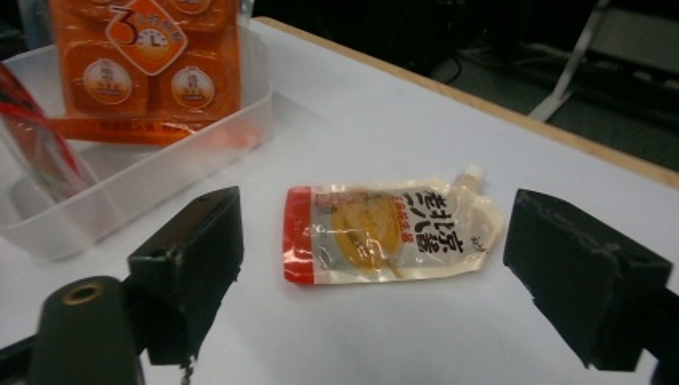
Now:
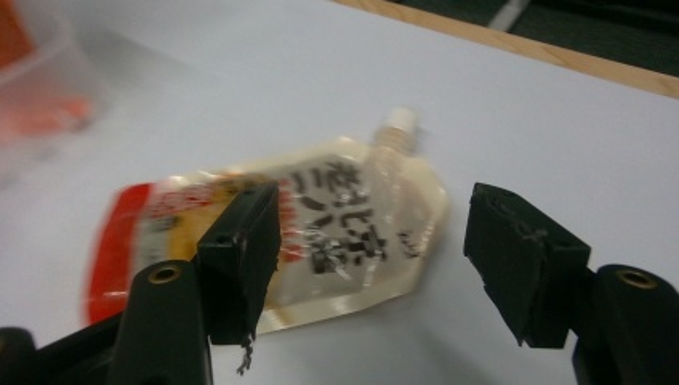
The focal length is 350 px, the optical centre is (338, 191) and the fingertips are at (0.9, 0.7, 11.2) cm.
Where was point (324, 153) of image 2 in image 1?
[422, 185]
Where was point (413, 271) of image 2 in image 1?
[481, 259]
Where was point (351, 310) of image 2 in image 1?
[440, 276]
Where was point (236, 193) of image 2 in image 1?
[369, 199]
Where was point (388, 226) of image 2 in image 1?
[464, 233]
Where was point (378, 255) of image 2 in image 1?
[457, 249]
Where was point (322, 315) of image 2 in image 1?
[422, 276]
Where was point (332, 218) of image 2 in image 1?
[429, 223]
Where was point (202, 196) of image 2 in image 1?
[347, 198]
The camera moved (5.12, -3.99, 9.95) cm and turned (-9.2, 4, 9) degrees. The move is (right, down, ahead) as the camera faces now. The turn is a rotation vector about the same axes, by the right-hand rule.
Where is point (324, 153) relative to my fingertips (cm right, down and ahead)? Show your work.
Same point in image 1: (422, 185)
Lens distortion: small
Without the rotation = (422, 185) rotated by (9.2, -4, -9) degrees = (392, 118)
Disparity in x = 392 - 324 = 68 px
Pixels from centre = 392 - 338 = 54 px
Depth = (focal length * move right - pixels from centre * move ahead) / disparity = (350 * 5.12 - 54 * 9.95) / 68 = (1792 - 537.3) / 68 = 1254.7 / 68 = 18.5 cm
Right of the camera = (x - centre x) * depth / focal length = (324 - 338) * 18.5 / 350 = -0.7 cm
Down from the camera = (y - centre y) * depth / focal length = (153 - 191) * 18.5 / 350 = -2.0 cm
Offset = (right, down, depth) - fingertips = (-0.7, -2.0, 18.5) - (0.9, 0.7, 11.2) = (-1.6, -2.7, 7.3) cm
Would closing now pinch that exact spot? no
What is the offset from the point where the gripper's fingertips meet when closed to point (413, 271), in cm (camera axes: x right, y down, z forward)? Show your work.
Same point in image 1: (481, 259)
Lens distortion: small
Without the rotation = (481, 259) rotated by (9.2, -4, -9) degrees = (456, 181)
Disparity in y = 181 - 271 = -90 px
Pixels from centre = 181 - 191 = -10 px
Depth = (focal length * move down - pixels from centre * move ahead) / disparity = (350 * (-3.99) - (-10) * 9.95) / (-90) = (-1396.5 - (-99.5)) / (-90) = -1297 / (-90) = 14.4 cm
Right of the camera = (x - centre x) * depth / focal length = (413 - 338) * 14.4 / 350 = 3.1 cm
Down from the camera = (y - centre y) * depth / focal length = (271 - 191) * 14.4 / 350 = 3.3 cm
Offset = (right, down, depth) - fingertips = (3.1, 3.3, 14.4) - (0.9, 0.7, 11.2) = (2.2, 2.6, 3.2) cm
Would closing now pinch that exact spot? no
